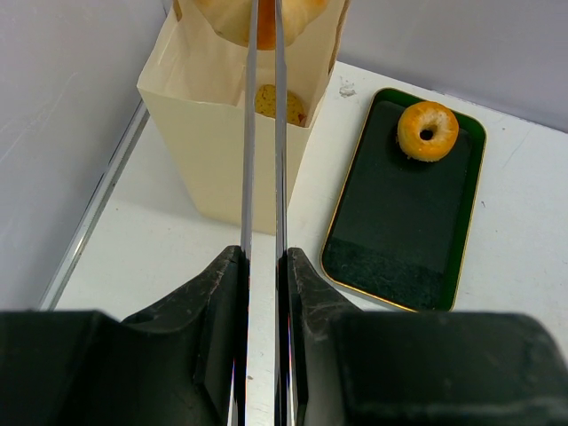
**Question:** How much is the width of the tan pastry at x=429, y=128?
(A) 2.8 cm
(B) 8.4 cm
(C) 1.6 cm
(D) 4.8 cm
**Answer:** B

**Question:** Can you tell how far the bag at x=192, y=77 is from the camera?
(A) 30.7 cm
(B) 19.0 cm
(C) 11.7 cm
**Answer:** A

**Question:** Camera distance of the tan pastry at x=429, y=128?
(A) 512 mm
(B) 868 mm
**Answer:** A

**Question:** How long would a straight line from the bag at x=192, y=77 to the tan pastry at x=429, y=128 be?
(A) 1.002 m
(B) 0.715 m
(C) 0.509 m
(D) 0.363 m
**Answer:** D

